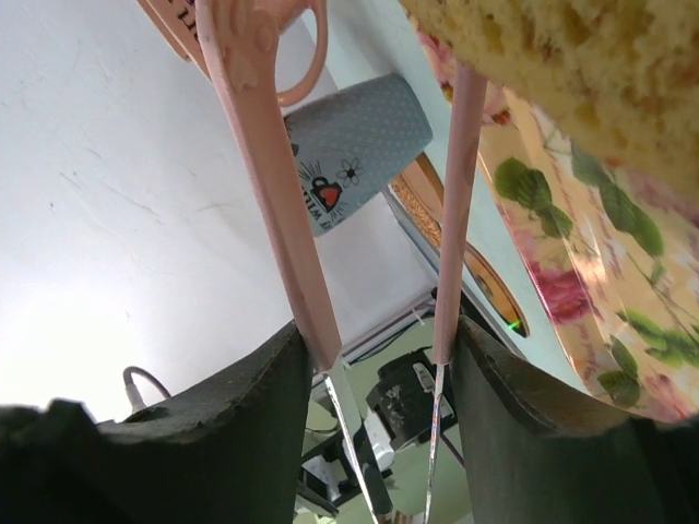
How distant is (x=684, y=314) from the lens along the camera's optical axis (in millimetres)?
117

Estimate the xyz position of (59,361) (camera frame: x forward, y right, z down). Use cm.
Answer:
(71.1, -42.2, 14.6)

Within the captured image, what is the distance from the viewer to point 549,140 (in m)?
0.13

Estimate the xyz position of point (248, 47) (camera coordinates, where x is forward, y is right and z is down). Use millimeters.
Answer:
(77, -16, -35)

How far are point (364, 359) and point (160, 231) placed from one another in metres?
0.43

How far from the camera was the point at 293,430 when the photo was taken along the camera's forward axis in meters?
0.11

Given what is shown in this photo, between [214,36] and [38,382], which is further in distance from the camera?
[38,382]

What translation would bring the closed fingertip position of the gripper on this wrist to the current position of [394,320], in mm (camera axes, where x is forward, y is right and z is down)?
(745, 77, 93)

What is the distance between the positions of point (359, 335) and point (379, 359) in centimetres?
6.0

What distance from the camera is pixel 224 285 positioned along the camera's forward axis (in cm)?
72.6

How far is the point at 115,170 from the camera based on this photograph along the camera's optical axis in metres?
0.57

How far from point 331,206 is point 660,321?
16.6cm

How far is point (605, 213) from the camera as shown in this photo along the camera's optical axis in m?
0.12

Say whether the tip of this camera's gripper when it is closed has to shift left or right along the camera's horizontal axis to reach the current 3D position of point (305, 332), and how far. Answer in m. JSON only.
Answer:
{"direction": "left", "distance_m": 0.021}

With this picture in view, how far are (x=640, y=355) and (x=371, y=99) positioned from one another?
0.17 meters

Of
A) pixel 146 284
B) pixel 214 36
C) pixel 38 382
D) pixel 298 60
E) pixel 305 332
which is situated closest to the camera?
pixel 214 36

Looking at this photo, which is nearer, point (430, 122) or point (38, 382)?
point (430, 122)

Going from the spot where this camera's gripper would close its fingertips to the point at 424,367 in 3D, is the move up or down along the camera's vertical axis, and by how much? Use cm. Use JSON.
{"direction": "down", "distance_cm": 9.3}

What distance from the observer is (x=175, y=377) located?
81.0cm

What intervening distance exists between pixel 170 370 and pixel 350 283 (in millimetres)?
329

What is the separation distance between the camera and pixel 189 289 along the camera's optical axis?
0.71 metres

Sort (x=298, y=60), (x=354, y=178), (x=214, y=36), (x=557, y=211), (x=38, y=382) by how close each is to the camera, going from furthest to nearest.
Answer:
(x=38, y=382)
(x=298, y=60)
(x=354, y=178)
(x=557, y=211)
(x=214, y=36)

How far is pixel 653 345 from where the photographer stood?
5.76 inches

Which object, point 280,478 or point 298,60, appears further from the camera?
point 298,60

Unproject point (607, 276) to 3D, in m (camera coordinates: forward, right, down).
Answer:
(0.149, 0.085, 0.005)

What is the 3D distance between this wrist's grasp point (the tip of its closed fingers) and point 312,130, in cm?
13.2

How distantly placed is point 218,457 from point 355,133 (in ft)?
0.67
